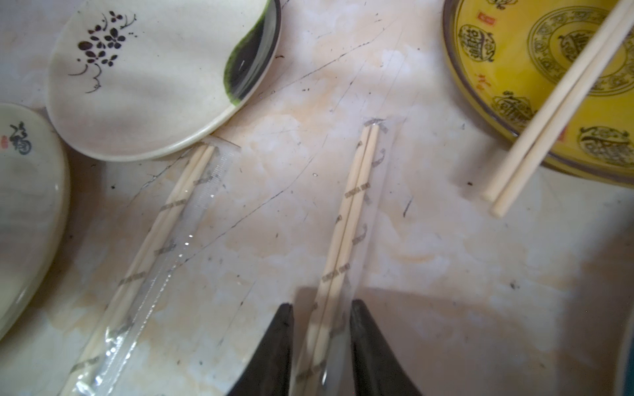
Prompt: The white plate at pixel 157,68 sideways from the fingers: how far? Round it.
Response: 11cm left

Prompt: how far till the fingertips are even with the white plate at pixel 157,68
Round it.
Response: about 11cm

